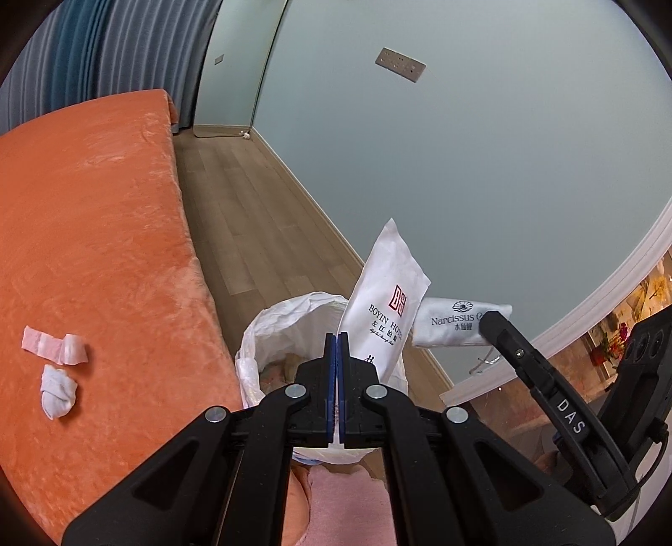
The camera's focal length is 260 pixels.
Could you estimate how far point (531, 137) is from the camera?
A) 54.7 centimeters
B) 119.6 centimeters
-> A
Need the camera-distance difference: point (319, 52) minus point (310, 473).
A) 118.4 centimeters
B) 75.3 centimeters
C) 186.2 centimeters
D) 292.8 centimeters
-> B
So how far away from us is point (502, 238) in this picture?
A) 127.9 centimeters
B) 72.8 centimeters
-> B
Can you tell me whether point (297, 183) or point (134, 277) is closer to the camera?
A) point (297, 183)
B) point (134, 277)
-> B
